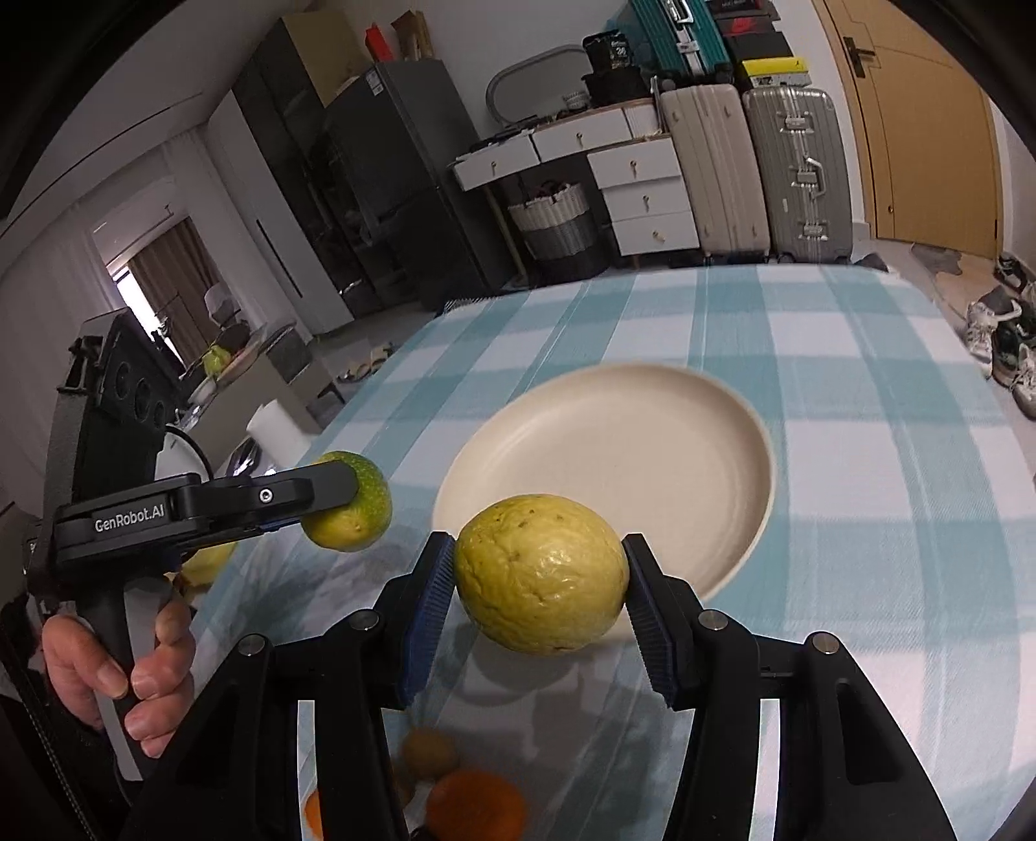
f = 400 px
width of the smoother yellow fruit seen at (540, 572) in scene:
5 cm
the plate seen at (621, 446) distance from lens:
26 cm
